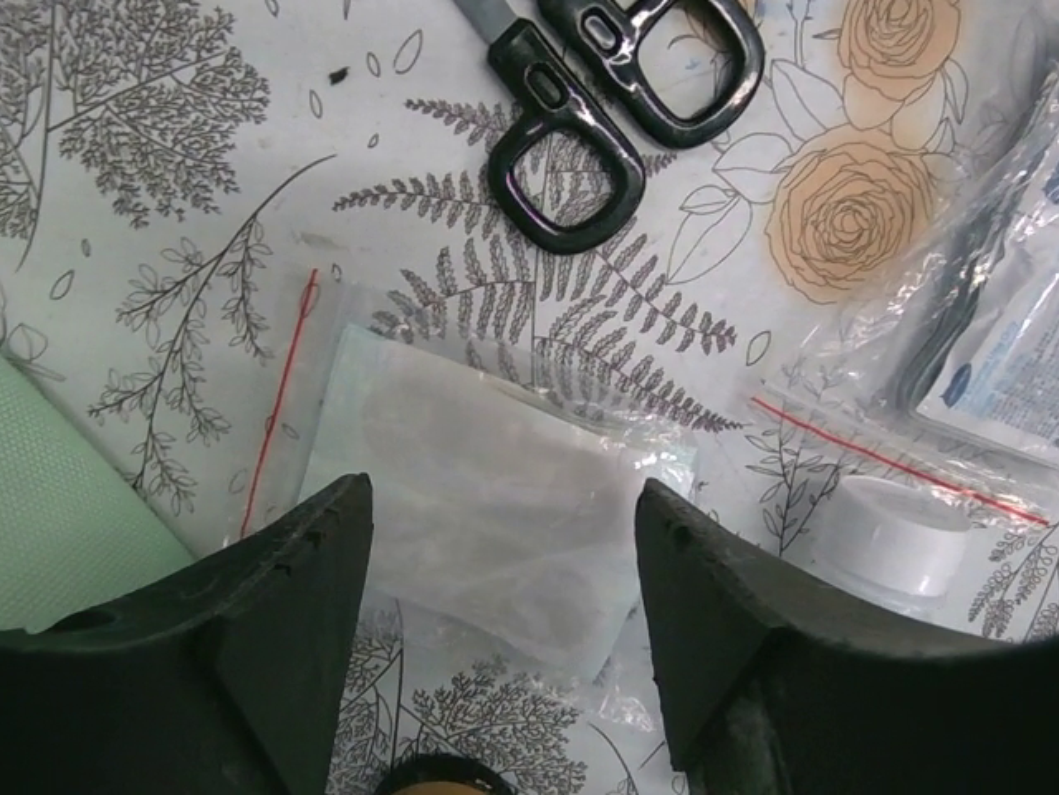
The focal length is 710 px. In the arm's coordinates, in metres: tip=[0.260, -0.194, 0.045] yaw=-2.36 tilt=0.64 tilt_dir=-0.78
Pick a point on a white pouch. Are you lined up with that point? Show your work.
White pouch: pixel (508, 481)
Spot straight below the gripper: (502, 450)
Error right in the image ≈ 0.001 m
Error up in the image ≈ -0.008 m
Image right, in the arm's axes = (cos(yaw), sin(yaw)) = (cos(-2.36), sin(-2.36)) = (-0.710, -0.704)
Image up, in the arm's axes = (-sin(yaw), cos(yaw)) = (0.704, -0.710)
Move = error right × image right + error up × image up = 0.001 × (-0.710, -0.704) + (-0.008) × (0.704, -0.710) = (-0.006, 0.005) m
Goal = tip + move = (0.260, -0.194) + (-0.006, 0.005) = (0.254, -0.189) m
Distance to move = √((-0.006)² + 0.005²) = 0.008 m
Lined up (within 0.02 m)? 0.008 < 0.02, so yes
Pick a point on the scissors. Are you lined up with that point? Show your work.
Scissors: pixel (571, 108)
Spot straight below the gripper: (502, 450)
Error right in the image ≈ 0.016 m
Error up in the image ≈ 0.080 m
Image right, in the arm's axes = (cos(yaw), sin(yaw)) = (cos(-2.36), sin(-2.36)) = (-0.710, -0.704)
Image up, in the arm's axes = (-sin(yaw), cos(yaw)) = (0.704, -0.710)
Move = error right × image right + error up × image up = 0.016 × (-0.710, -0.704) + 0.080 × (0.704, -0.710) = (0.045, -0.068) m
Goal = tip + move = (0.260, -0.194) + (0.045, -0.068) = (0.305, -0.262) m
Distance to move = √(0.045² + (-0.068)²) = 0.082 m
Lined up (within 0.02 m)? 0.082 ≥ 0.02, so no
